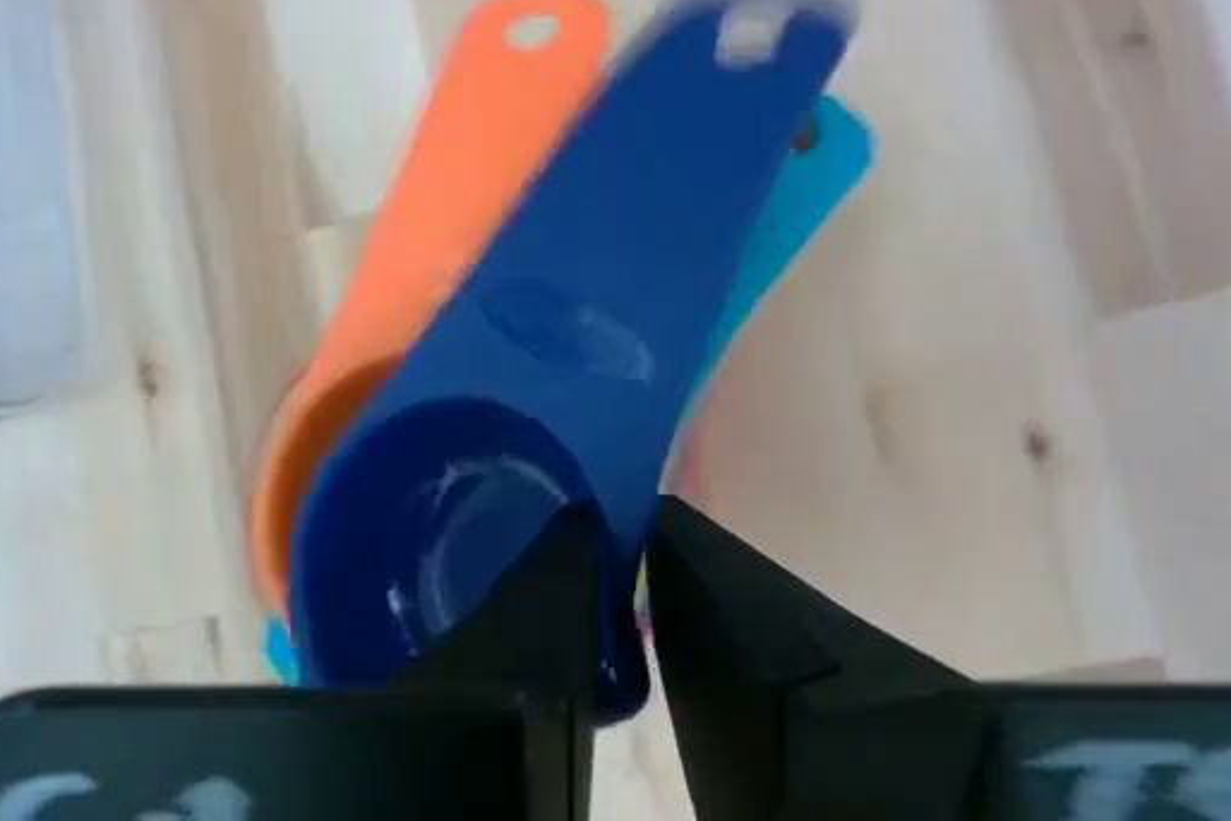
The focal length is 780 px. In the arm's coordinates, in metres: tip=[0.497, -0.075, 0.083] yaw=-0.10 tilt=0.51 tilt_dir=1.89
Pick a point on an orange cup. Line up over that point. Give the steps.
Orange cup: at (401, 318)
Where the gripper would land: (668, 513)
Gap right in the image ≈ -0.040 m
Gap up in the image ≈ 0.035 m
Image right, in the arm's axes = (cos(yaw), sin(yaw)) = (cos(-0.10), sin(-0.10)) = (0.995, -0.100)
Image up, in the arm's axes = (-sin(yaw), cos(yaw)) = (0.100, 0.995)
Move = gap right × image right + gap up × image up = -0.040 × (0.995, -0.100) + 0.035 × (0.100, 0.995) = (-0.036, 0.039) m
Target = tip + move = (0.497, -0.075) + (-0.036, 0.039) = (0.461, -0.036) m
Distance to move = √((-0.036)² + 0.039²) = 0.053 m
Lined up already (within 0.02 m)? 0.053 ≥ 0.02, so no
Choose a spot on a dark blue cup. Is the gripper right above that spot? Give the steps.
Dark blue cup: at (565, 414)
Where the gripper would land: (668, 513)
Gap right in the image ≈ -0.009 m
Gap up in the image ≈ 0.017 m
Image right, in the arm's axes = (cos(yaw), sin(yaw)) = (cos(-0.10), sin(-0.10)) = (0.995, -0.100)
Image up, in the arm's axes = (-sin(yaw), cos(yaw)) = (0.100, 0.995)
Move = gap right × image right + gap up × image up = -0.009 × (0.995, -0.100) + 0.017 × (0.100, 0.995) = (-0.007, 0.018) m
Target = tip + move = (0.497, -0.075) + (-0.007, 0.018) = (0.490, -0.057) m
Distance to move = √((-0.007)² + 0.018²) = 0.019 m
Lined up (within 0.02 m)? 0.019 < 0.02, so yes
